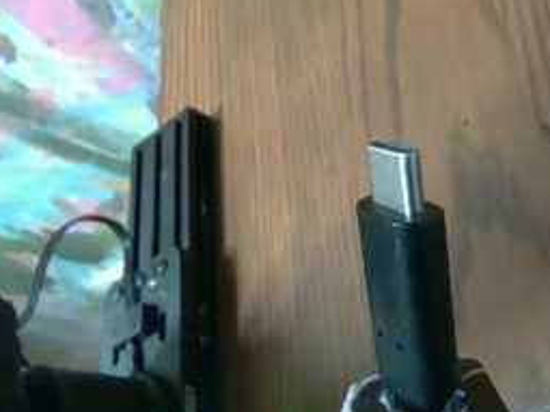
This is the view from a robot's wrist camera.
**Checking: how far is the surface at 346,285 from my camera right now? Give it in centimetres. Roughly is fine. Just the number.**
34

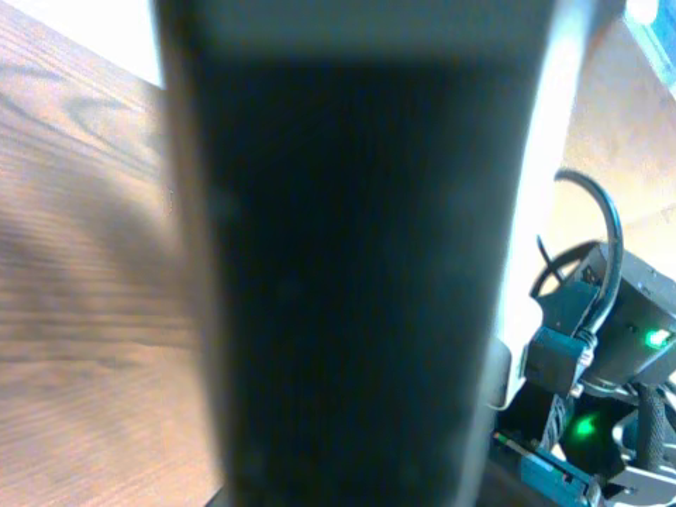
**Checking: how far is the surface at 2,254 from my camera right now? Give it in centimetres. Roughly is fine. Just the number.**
31

